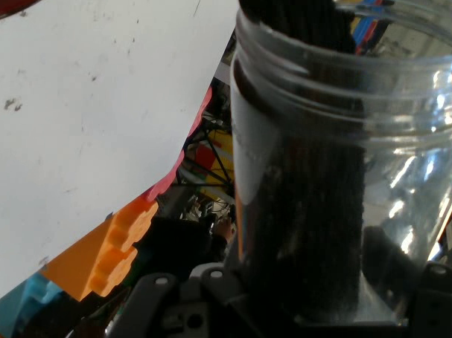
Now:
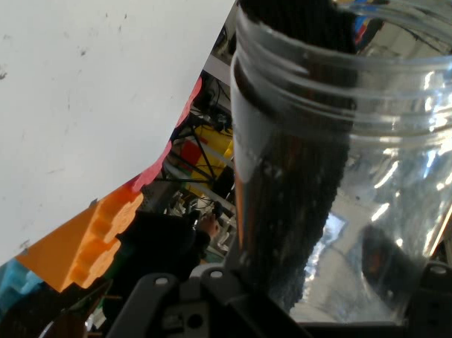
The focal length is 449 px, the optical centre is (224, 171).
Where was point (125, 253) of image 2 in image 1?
[142, 261]
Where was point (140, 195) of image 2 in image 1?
[155, 203]
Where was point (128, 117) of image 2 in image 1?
[140, 134]
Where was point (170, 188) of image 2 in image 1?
[185, 192]
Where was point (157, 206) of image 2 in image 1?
[173, 211]
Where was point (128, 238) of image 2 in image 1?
[145, 245]
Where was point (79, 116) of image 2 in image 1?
[92, 137]
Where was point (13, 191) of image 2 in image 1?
[30, 212]
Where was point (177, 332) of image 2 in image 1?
moved
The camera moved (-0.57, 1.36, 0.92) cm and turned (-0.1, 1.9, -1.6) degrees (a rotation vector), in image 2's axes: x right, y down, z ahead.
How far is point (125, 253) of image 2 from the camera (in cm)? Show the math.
Match in image 1: (142, 261)
Lens distortion: small
Corrected for the turn = (142, 261) rotated by (0.1, -1.9, 1.6) degrees = (124, 258)
Disparity in y = 258 - 253 = 5 px, too small to triangulate
Estimated depth: about 188.9 cm
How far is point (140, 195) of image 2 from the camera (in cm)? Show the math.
Match in image 1: (155, 203)
Lens distortion: small
Corrected for the turn = (155, 203) rotated by (0.1, -1.9, 1.6) degrees = (139, 200)
Disparity in y = 200 - 195 = 5 px, too small to triangulate
Estimated depth: about 88.5 cm
